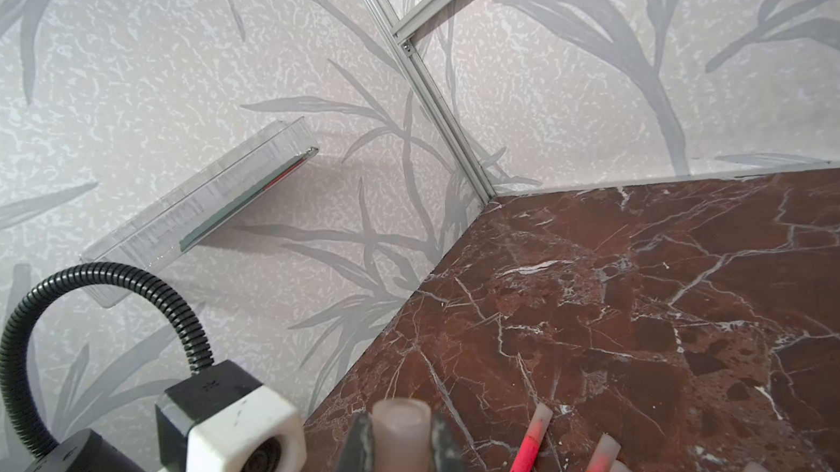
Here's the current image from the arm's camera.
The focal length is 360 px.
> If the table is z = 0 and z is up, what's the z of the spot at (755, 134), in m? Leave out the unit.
0.028
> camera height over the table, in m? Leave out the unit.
0.351
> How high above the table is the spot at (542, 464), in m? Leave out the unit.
0.000
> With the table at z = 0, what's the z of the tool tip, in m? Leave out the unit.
0.282
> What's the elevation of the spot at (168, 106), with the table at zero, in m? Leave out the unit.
0.500
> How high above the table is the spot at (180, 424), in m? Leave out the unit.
0.304
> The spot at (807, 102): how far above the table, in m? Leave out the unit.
0.056
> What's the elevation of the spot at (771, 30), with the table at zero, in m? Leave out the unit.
0.144
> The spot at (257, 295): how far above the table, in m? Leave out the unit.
0.191
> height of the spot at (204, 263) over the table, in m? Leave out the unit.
0.288
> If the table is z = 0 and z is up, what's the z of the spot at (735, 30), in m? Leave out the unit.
0.157
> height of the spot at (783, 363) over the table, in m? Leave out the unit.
0.000
